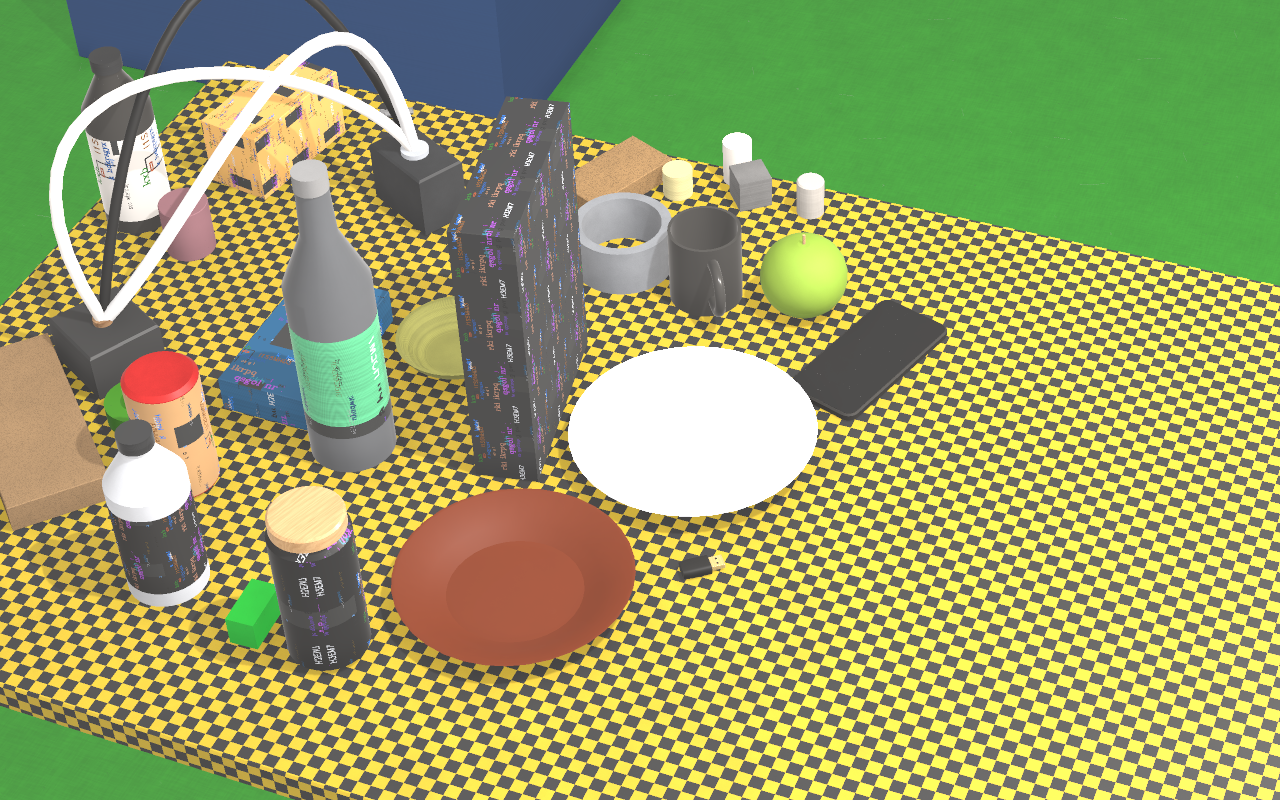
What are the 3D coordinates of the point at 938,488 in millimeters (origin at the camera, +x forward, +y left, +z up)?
(2098, -256, -76)

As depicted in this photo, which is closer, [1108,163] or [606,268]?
[606,268]

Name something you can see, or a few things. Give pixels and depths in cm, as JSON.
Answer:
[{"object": "mug", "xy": [705, 260], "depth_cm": 223.5}]

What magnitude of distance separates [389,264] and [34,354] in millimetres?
346

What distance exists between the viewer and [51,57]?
408.7 centimetres

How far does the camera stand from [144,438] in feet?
6.368

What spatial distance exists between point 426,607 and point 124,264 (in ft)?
1.895

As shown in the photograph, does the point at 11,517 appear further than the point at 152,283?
No

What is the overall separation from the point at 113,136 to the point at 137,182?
0.059 metres

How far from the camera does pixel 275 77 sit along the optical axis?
2.204 meters

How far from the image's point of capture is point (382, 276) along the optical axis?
2344 mm

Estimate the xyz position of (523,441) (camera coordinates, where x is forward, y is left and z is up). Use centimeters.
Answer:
(209.4, 10.0, -3.6)

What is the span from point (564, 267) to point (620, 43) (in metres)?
1.973

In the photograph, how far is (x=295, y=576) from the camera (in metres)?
1.894

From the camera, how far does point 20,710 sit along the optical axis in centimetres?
199.0

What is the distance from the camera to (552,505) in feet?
6.810

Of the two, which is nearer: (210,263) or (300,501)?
(300,501)

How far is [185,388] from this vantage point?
2054 millimetres
